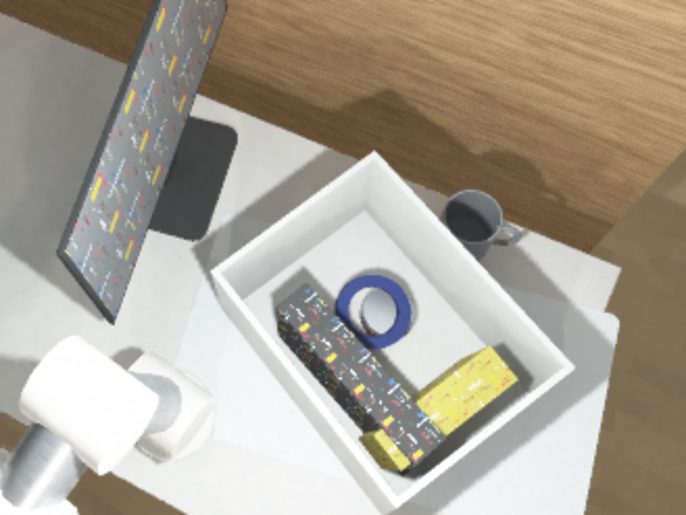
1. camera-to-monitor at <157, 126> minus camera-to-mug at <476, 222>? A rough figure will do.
approx. -0.2 m
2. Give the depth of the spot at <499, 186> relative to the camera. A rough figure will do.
approx. 2.0 m
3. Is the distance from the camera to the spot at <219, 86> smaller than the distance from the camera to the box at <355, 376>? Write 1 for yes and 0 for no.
0
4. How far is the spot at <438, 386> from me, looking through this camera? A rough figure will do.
approx. 1.4 m
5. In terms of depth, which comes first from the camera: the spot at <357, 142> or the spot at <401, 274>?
the spot at <401, 274>
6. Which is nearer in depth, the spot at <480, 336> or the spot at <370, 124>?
the spot at <480, 336>
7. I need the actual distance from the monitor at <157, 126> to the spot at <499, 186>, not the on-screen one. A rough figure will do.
approx. 0.8 m
